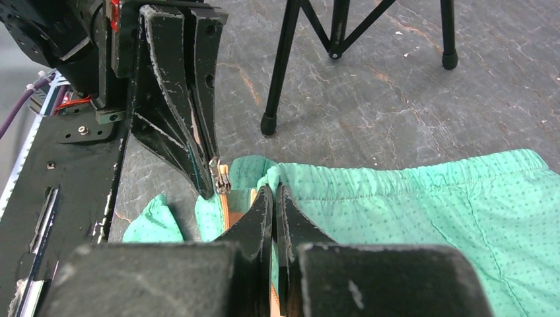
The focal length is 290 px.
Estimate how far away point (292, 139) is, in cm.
34.0
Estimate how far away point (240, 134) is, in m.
0.348
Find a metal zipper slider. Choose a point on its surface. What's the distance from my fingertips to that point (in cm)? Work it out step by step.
Where the fingertips would meet: pixel (275, 191), depth ≈ 15.0 cm
Metal zipper slider: pixel (218, 170), depth ≈ 19.8 cm
Forward = object depth - fingertip depth = 19.8 - 15.0 = 4.8 cm
Right of the fingertips ≈ -4.0 cm
Down from the fingertips ≈ -0.9 cm
Distance = √(forward² + right² + down²) = √(4.8² + (-4.0)² + (-0.9)²) = 6.3 cm
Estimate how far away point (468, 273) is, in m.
0.032
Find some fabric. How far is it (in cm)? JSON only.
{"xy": [477, 204], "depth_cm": 24.3}
